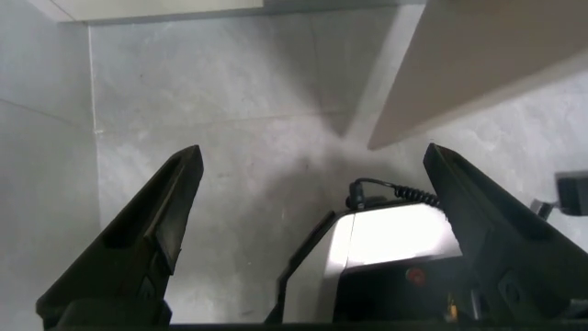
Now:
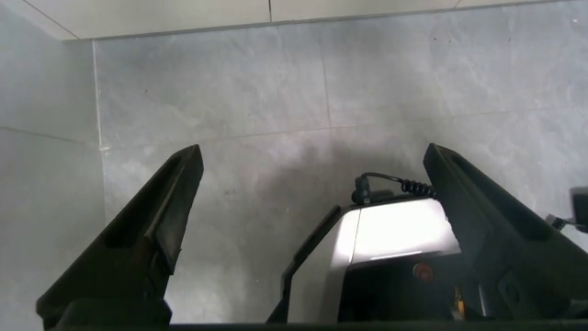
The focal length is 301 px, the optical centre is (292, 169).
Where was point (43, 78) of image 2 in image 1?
[39, 57]
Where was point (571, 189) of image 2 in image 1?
[556, 174]
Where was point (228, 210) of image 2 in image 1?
[221, 193]
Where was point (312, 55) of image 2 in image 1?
[305, 43]
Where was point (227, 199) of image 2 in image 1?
[220, 183]
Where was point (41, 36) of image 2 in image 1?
[38, 15]
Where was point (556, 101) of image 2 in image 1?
[540, 90]
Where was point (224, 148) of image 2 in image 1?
[218, 132]
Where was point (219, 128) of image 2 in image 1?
[213, 112]
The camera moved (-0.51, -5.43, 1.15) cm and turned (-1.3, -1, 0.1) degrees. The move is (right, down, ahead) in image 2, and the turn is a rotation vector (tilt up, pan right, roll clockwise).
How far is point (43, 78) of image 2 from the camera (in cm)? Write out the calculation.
Match in image 1: (39, 57)
Lens distortion: small
Without the rotation = (39, 57) rotated by (1.3, 1, -0.1) degrees = (46, 51)
Parallax in y = 51 - 78 = -27 px
Pixels from centre = 51 - 169 = -118 px
Depth = (focal length * move down - pixels from centre * move ahead) / parallax = (301 * (-5.43) - (-118) * 1.15) / (-27) = (-1634.43 - (-135.7)) / (-27) = -1498.73 / (-27) = 55.5 cm
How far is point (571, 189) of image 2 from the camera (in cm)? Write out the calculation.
Match in image 1: (556, 174)
Lens distortion: small
Without the rotation = (556, 174) rotated by (1.3, 1, -0.1) degrees = (565, 167)
Parallax in y = 167 - 189 = -22 px
Pixels from centre = 167 - 169 = -2 px
Depth = (focal length * move down - pixels from centre * move ahead) / parallax = (301 * (-5.43) - (-2) * 1.15) / (-22) = (-1634.43 - (-2.3)) / (-22) = -1632.13 / (-22) = 74.2 cm
